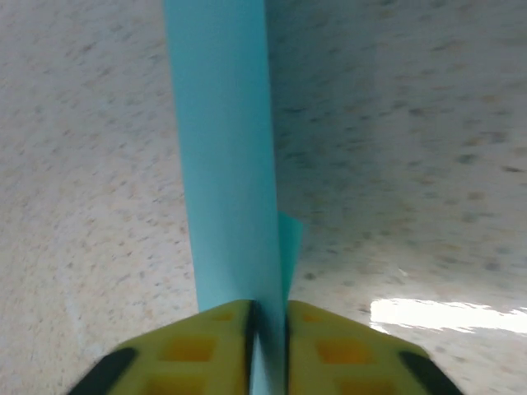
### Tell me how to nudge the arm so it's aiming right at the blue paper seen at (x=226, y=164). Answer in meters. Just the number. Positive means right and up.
(-0.016, 0.028)

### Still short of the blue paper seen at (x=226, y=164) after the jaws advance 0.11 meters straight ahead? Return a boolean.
false

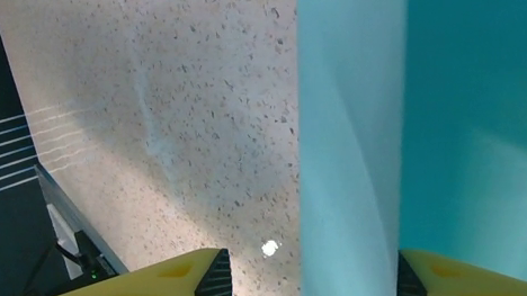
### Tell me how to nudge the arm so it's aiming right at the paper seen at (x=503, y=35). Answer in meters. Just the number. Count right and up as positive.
(0.043, 0.043)

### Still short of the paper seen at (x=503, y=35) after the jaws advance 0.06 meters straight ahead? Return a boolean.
false

